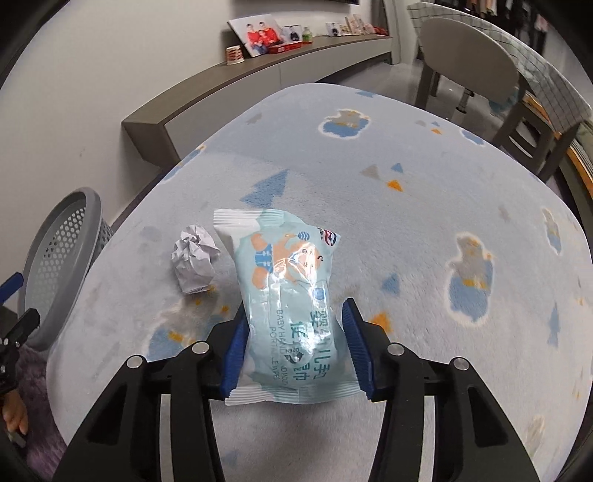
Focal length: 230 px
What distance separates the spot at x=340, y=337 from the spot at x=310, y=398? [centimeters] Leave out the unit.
4
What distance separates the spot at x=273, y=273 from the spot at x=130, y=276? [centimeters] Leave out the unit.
16
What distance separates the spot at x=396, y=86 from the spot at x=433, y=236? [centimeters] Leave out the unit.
204
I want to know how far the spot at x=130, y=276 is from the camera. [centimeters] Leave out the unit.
17
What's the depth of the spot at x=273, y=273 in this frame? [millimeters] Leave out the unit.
106
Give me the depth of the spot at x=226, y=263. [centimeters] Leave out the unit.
17
